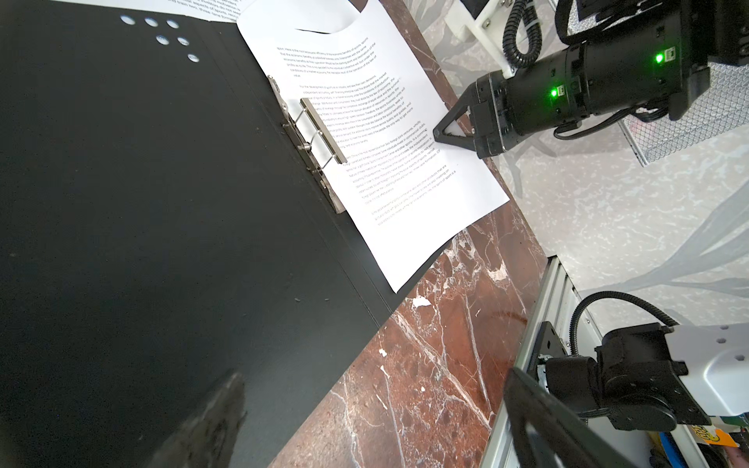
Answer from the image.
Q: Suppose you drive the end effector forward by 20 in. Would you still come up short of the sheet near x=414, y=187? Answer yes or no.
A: No.
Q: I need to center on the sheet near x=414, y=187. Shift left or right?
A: Right.
